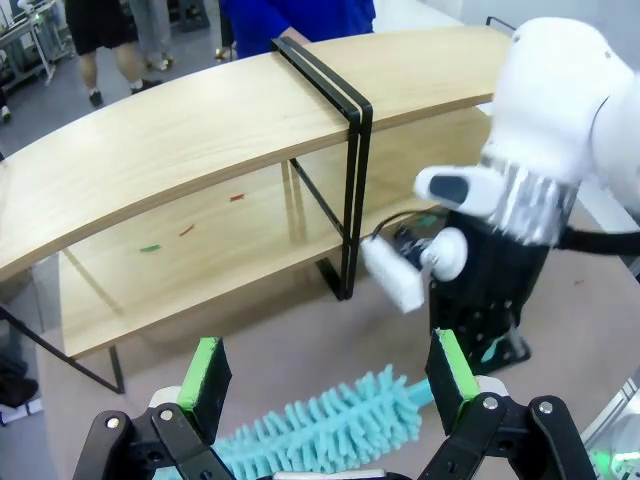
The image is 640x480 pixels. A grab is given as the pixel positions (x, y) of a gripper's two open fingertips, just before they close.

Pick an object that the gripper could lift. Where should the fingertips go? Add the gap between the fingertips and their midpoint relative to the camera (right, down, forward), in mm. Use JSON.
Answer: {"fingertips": [[286, 86], [339, 64]], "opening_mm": 77, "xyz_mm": [-6, -190, 373]}

